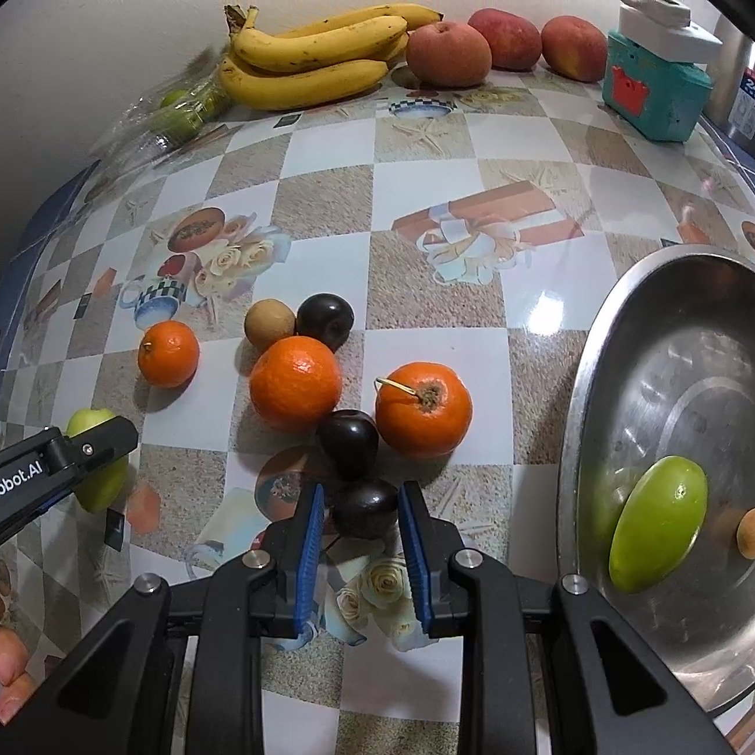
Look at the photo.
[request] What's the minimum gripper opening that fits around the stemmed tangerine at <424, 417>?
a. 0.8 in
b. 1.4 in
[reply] b
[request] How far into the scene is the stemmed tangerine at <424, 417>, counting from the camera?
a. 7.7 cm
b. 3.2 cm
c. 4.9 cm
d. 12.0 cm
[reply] d
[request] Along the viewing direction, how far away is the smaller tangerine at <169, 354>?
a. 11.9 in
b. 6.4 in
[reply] b
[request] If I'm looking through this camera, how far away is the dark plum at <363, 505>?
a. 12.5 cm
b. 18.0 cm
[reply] a
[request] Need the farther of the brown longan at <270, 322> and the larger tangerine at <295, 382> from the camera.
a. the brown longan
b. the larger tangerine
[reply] a
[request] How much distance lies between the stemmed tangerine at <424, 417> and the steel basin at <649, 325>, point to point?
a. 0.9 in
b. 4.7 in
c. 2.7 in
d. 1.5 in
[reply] b
